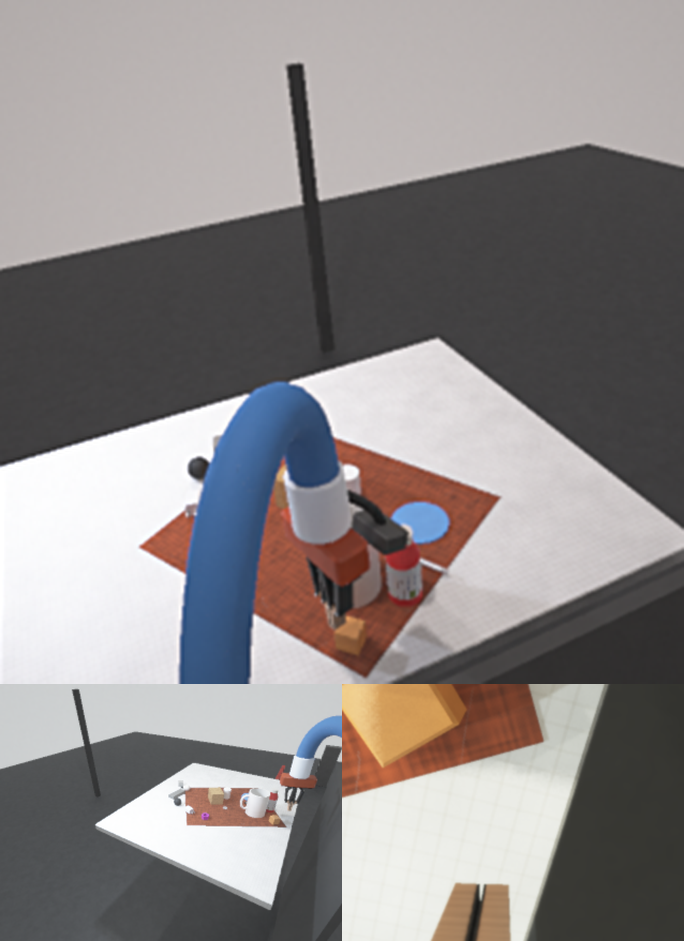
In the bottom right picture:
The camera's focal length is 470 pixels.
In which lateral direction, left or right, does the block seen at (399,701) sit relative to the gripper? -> left
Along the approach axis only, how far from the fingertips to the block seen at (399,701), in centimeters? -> 6
